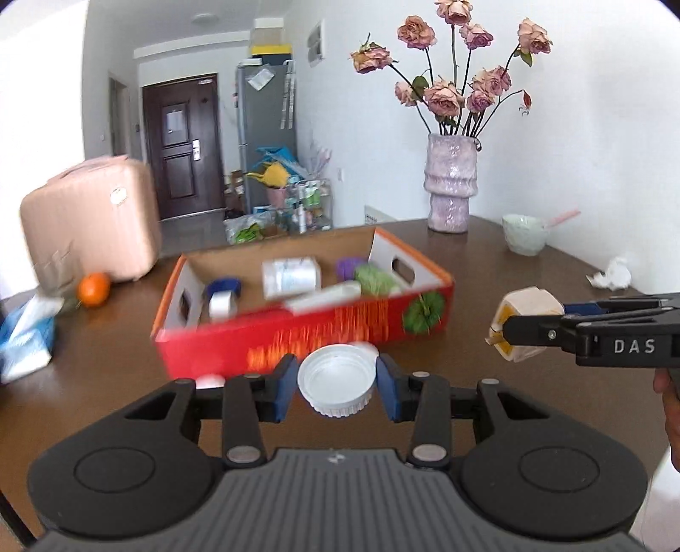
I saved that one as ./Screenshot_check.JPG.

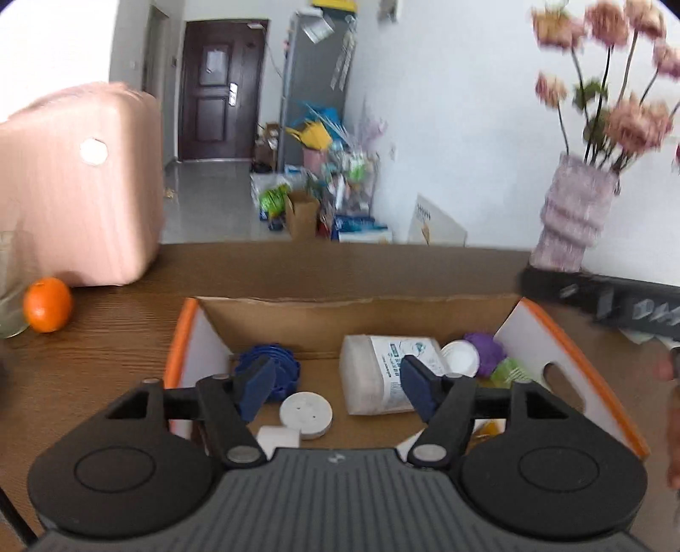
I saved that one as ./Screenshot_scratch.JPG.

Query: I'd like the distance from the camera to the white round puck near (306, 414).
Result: Looks like 224 millimetres.
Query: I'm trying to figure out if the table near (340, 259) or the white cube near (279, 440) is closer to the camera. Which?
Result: The white cube is the nearer one.
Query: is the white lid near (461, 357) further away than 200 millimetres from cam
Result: yes
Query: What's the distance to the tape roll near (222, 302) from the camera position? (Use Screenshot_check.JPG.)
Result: 367 millimetres from the camera.
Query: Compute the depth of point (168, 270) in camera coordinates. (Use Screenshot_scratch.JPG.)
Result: Point (168, 270) sits about 369 millimetres away.
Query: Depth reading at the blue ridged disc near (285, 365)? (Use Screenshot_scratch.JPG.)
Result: Roughly 247 millimetres.
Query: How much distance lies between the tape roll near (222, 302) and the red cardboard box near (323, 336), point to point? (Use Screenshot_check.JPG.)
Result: About 140 millimetres.
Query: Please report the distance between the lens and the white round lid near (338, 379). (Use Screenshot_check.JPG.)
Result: Looks like 145 millimetres.
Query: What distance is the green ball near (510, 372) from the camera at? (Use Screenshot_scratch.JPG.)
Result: 257 millimetres or so.
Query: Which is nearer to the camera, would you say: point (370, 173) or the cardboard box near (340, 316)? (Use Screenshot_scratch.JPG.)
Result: I'd say the cardboard box near (340, 316).
